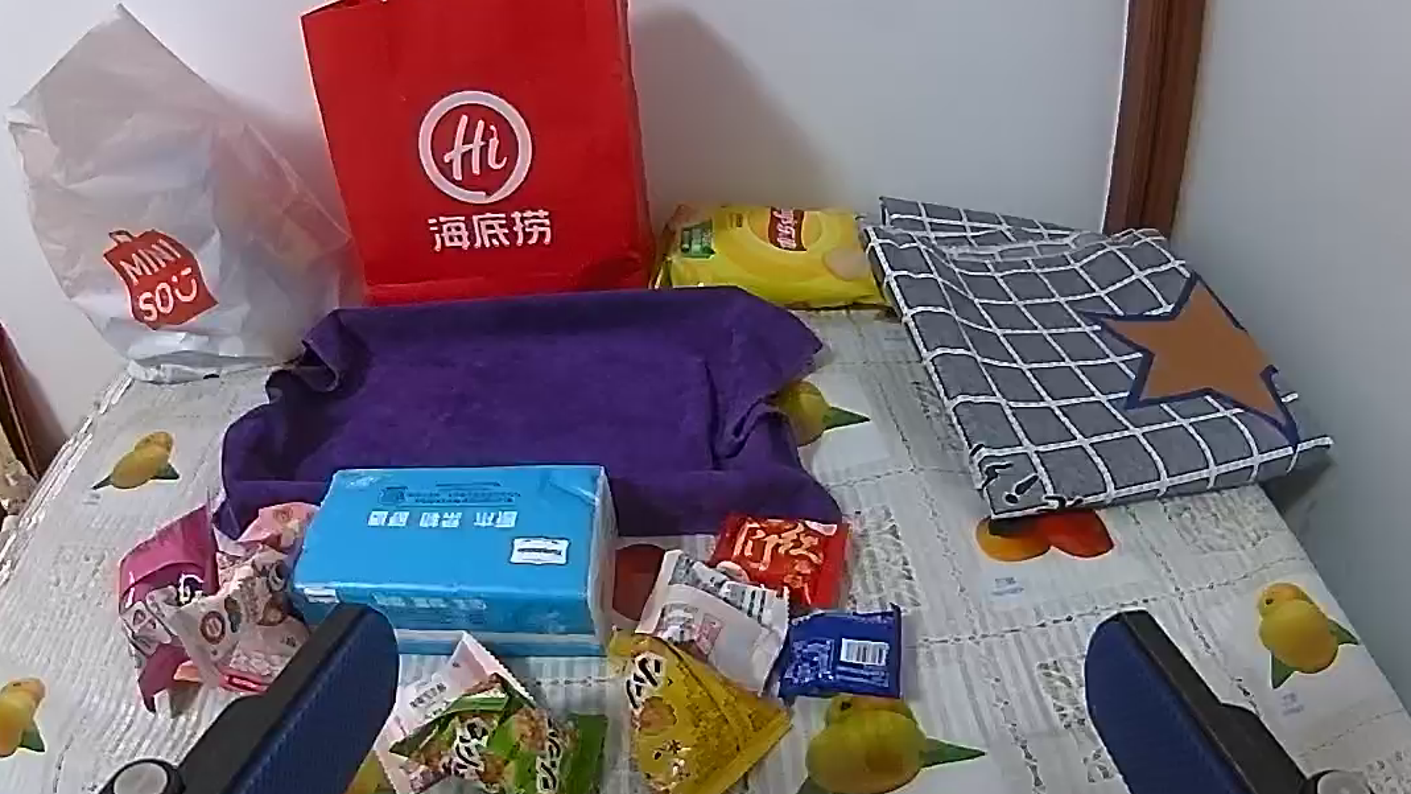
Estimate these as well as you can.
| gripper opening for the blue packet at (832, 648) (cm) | 5.4 |
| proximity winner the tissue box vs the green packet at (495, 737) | green packet |
